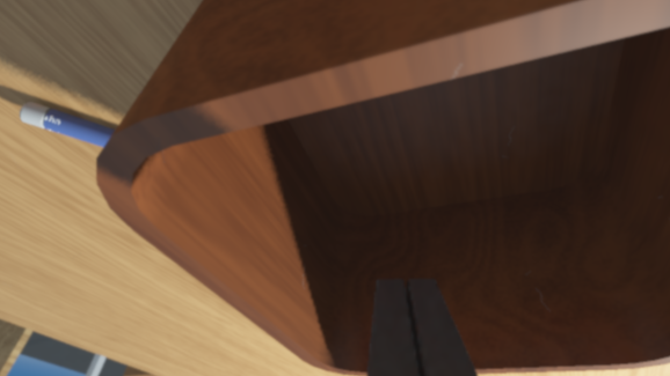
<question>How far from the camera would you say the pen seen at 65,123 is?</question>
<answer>Along the camera's viewing axis, the pen seen at 65,123 is 174 millimetres out.</answer>
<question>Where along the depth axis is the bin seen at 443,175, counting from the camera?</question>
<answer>The camera's distance to the bin seen at 443,175 comes out to 188 millimetres.</answer>
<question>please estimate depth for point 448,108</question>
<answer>By my estimate, point 448,108 is 157 millimetres from the camera.</answer>
